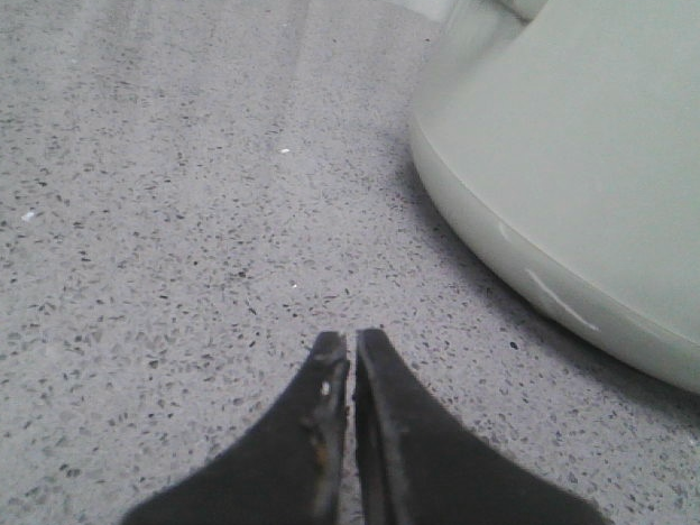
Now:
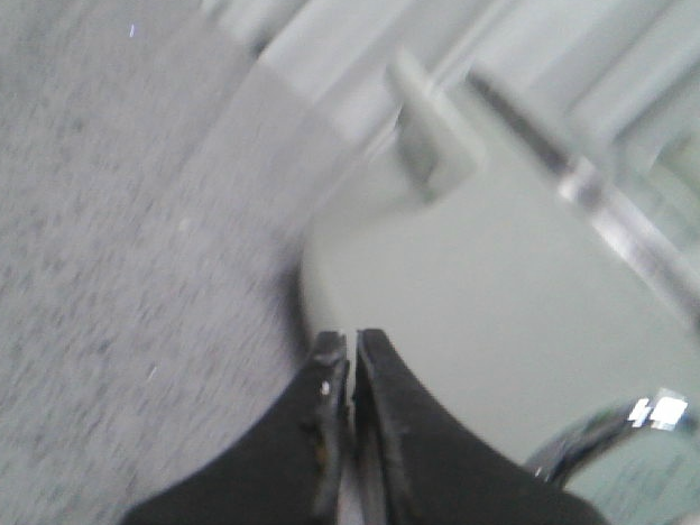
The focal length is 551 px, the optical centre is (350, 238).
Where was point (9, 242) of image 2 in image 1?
[131, 210]
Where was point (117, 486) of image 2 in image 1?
hidden
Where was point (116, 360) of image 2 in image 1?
[256, 285]
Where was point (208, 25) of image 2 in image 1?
out of view
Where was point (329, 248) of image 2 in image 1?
[430, 119]
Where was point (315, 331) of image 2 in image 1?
[442, 207]
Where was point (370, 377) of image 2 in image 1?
on the gripper
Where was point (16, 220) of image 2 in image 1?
[131, 189]
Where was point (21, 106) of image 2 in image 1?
[106, 91]
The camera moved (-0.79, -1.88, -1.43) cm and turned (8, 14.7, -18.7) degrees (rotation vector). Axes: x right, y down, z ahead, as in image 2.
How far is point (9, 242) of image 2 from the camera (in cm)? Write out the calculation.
Same point in image 1: (131, 210)
Lens distortion: small
With the camera's turn undone = (131, 210) rotated by (-8, -14.7, 18.7) degrees = (-39, 184)
Shift in y = 184 − 242 = -58 px
Pixels from centre = 184 − 238 = -54 px
Depth = (focal length × move down − pixels from centre × move ahead) ÷ shift = (551 × (-1.88) − (-54) × (-1.43)) ÷ (-58) = (-1035.88 − 77.22) ÷ (-58) = -1113.1 ÷ (-58) = 19.2 cm
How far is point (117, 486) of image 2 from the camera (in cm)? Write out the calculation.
Same point in image 1: hidden, so can't triangulate
Depth ≈ 16.0 cm
